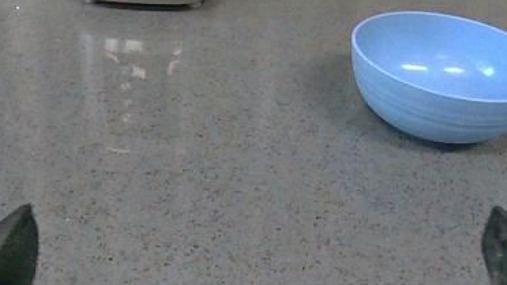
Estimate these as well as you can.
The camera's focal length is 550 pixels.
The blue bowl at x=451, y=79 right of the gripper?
yes
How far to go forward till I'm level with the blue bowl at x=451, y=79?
about 30.4 cm
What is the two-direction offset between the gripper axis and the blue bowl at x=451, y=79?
18.7 cm to the right and 12.2 cm down
